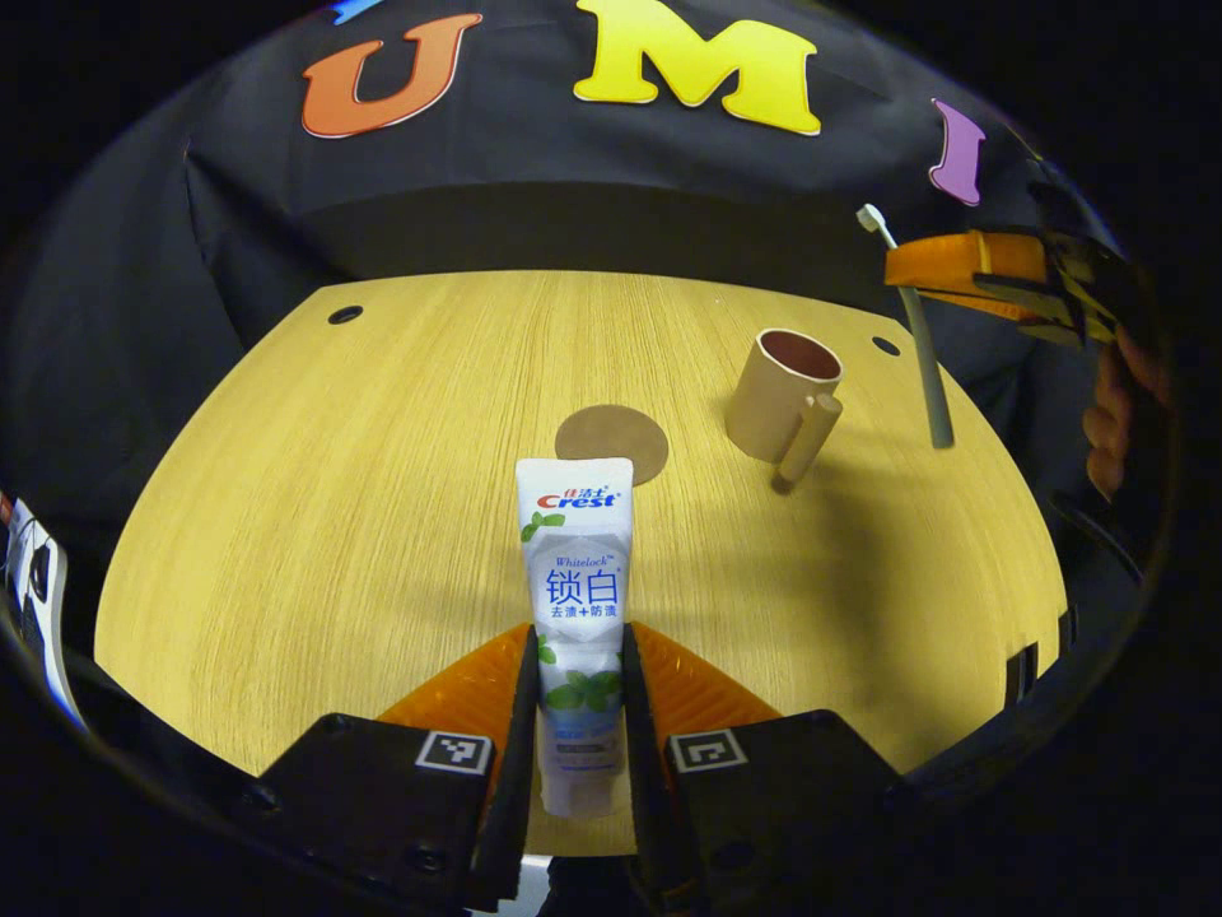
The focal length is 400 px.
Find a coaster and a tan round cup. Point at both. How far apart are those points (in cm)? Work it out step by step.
Coaster: at (611, 442), depth ≈ 30.2 cm
Tan round cup: at (779, 395), depth ≈ 25.6 cm
Difference in the image plane ≈ 12.2 cm
Depth difference = 30.2 − 25.6 = 4.6 cm
Distance = √(difference in the image plane² + depth difference²) = √(12.2² + 4.6²) = 13.0 cm
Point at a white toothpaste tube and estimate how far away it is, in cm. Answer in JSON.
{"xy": [575, 599], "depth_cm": 12.0}
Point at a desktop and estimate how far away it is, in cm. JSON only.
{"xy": [346, 510], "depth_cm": 24.6}
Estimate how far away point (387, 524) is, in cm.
24.2
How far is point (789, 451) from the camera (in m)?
0.256
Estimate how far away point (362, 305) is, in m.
0.454
